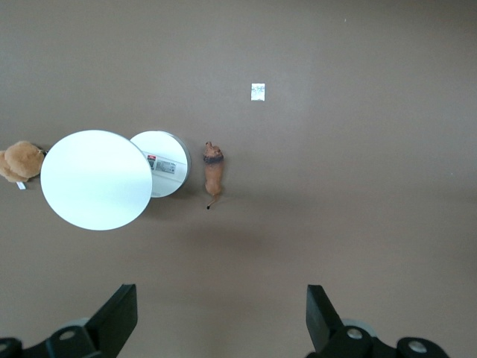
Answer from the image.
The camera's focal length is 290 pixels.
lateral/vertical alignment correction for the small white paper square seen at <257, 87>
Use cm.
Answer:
right: 3.9 cm, then up: 20.0 cm
